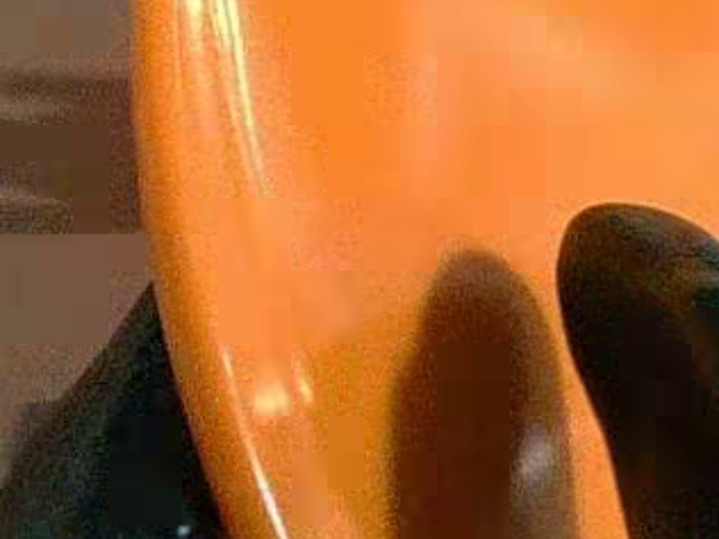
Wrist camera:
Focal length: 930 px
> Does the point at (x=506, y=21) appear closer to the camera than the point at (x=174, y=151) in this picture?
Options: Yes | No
No
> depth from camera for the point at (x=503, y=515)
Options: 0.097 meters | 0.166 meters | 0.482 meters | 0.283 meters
0.097 meters
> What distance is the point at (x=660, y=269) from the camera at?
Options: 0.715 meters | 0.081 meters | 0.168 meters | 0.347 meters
0.081 meters
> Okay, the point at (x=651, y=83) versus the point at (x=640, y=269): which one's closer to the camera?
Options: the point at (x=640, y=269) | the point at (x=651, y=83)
the point at (x=640, y=269)
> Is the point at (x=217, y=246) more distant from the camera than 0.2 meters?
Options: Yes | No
No
